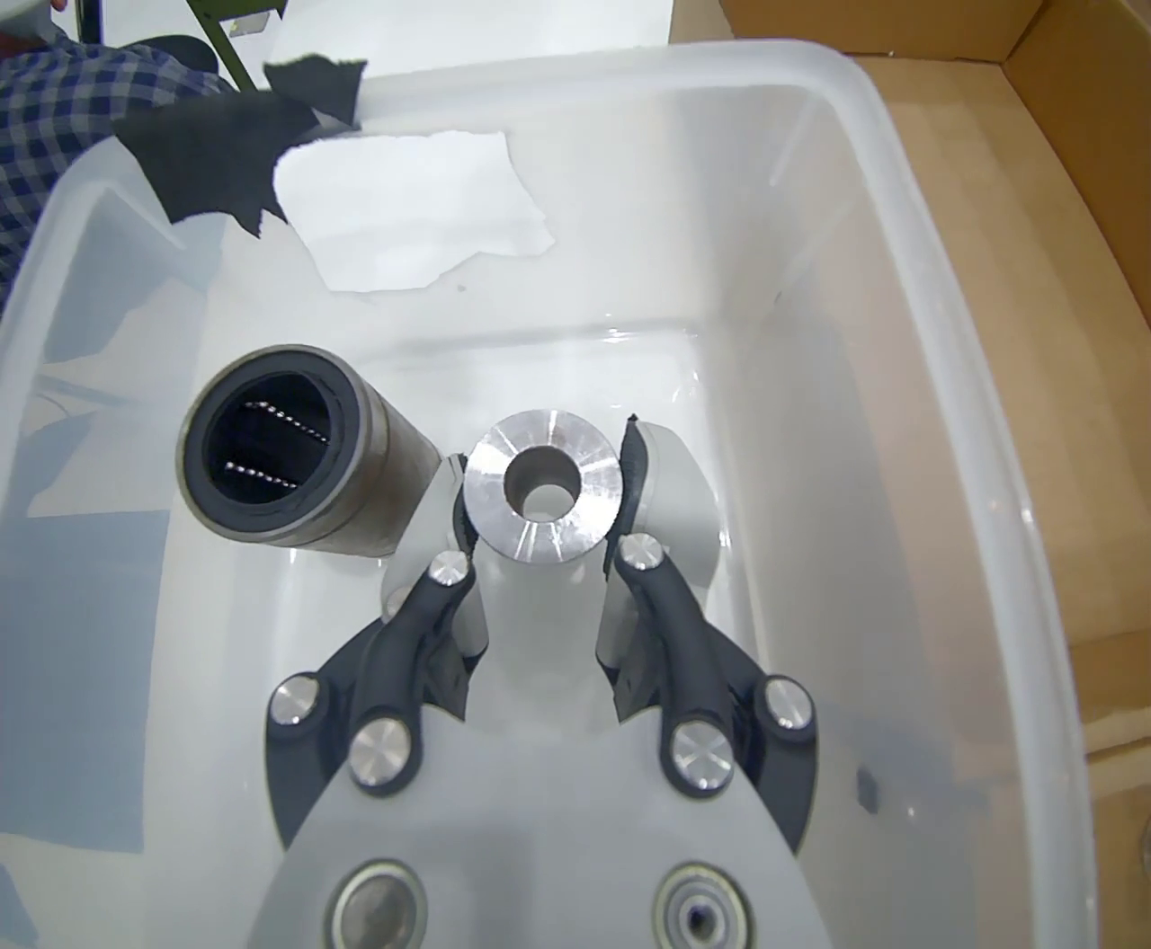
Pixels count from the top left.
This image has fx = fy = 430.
Judging by the image, how wide do you think the short silver bushing is? Measure in cm. Leave out the unit.
3.9
Which is the closer of the two, the dark-cored linear bearing or the short silver bushing?
short silver bushing
